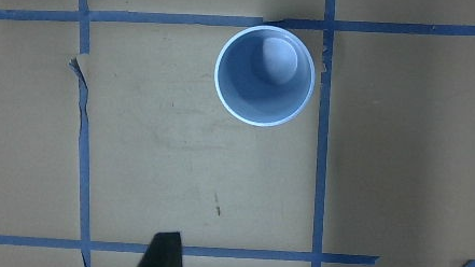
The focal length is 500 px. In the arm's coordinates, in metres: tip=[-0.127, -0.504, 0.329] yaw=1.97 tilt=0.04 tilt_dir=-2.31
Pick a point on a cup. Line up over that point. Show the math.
Cup: pixel (265, 68)
Where the gripper would land: (313, 98)
Gap right in the image ≈ -0.047 m
Gap up in the image ≈ 0.031 m
Image right, in the arm's axes = (cos(yaw), sin(yaw)) = (cos(1.97), sin(1.97)) = (-0.389, 0.921)
Image up, in the arm's axes = (-sin(yaw), cos(yaw)) = (-0.921, -0.389)
Move = gap right × image right + gap up × image up = -0.047 × (-0.389, 0.921) + 0.031 × (-0.921, -0.389) = (-0.010, -0.055) m
Goal = tip + move = (-0.127, -0.504) + (-0.010, -0.055) = (-0.137, -0.559) m
Distance to move = √((-0.010)² + (-0.055)²) = 0.056 m
Lined up already (within 0.02 m)? 0.056 ≥ 0.02, so no
